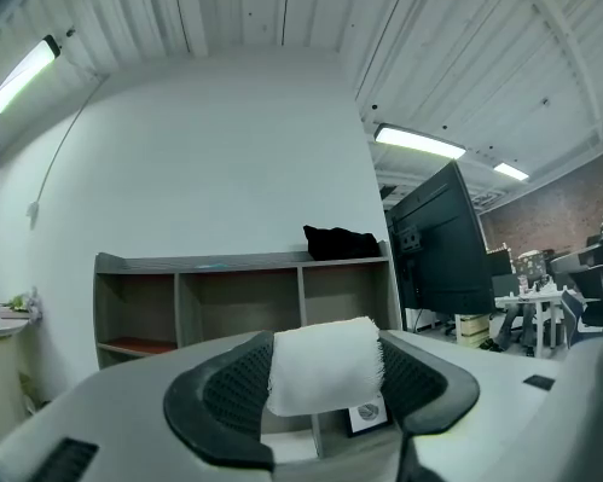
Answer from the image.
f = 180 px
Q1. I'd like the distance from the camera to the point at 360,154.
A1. 27.8 inches.

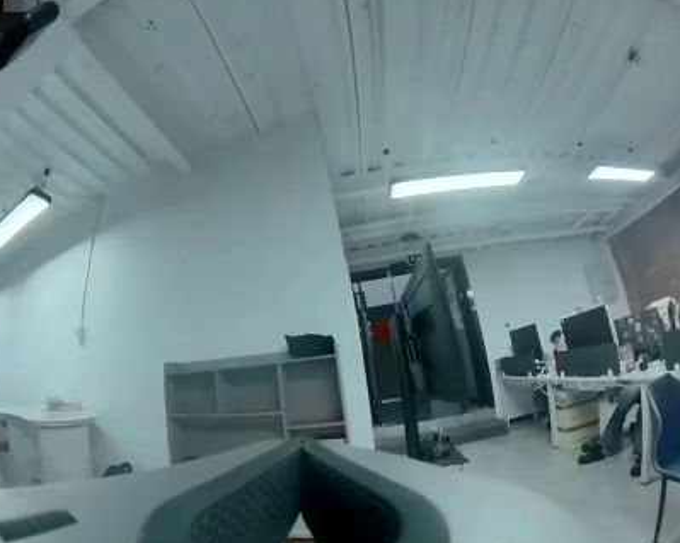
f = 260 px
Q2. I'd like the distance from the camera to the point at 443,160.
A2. 89.2 inches.

